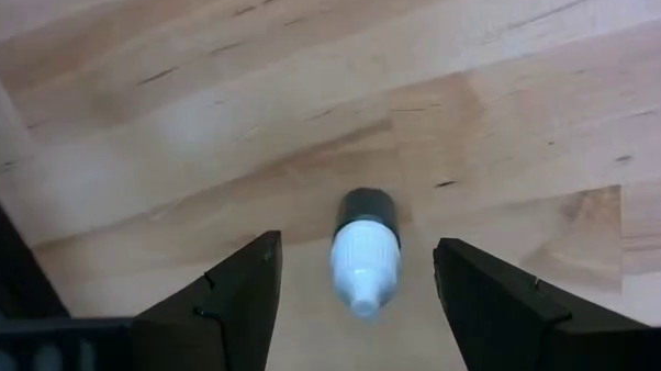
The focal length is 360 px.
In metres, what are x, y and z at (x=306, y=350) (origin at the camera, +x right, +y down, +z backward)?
(-0.010, 0.069, -0.148)

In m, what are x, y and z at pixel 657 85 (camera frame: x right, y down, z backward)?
(0.085, -0.026, -0.092)

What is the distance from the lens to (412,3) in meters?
0.093

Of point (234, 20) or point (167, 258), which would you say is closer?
point (234, 20)

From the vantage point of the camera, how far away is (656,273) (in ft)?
0.369

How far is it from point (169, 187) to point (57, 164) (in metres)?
0.044

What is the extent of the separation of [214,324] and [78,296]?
13.8 cm

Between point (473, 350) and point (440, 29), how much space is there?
3.18 inches

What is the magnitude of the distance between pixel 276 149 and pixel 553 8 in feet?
0.279

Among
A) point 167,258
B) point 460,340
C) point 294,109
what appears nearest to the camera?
point 460,340

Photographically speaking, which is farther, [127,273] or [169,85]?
[127,273]

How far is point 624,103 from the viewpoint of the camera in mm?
95

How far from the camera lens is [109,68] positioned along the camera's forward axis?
0.364 ft

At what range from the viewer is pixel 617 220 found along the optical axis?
107mm

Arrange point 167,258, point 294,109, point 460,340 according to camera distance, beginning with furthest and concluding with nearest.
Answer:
point 167,258, point 294,109, point 460,340

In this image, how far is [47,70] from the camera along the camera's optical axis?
114 mm

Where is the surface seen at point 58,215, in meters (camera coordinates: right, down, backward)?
(-0.106, 0.012, -0.137)

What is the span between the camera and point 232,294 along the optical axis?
64 mm

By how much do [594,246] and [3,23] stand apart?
0.648 ft

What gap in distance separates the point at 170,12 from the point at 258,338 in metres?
0.092

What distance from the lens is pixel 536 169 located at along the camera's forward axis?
105 mm

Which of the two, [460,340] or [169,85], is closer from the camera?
[460,340]

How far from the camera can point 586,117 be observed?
0.320ft
